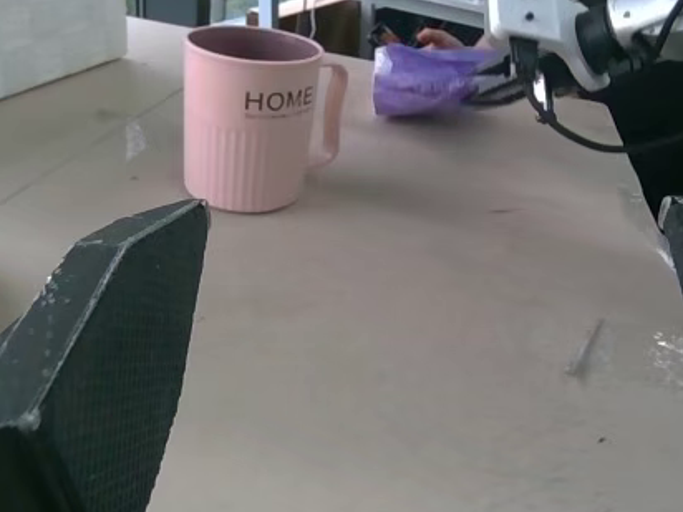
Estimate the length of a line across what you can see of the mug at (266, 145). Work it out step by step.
Actual size ≈ 11.6 cm
Edge pixels: (266, 28), (266, 211)
Size in the image = 211 − 28 = 183 px
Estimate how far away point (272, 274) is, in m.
0.35
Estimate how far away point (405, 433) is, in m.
0.26
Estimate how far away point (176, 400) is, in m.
0.09
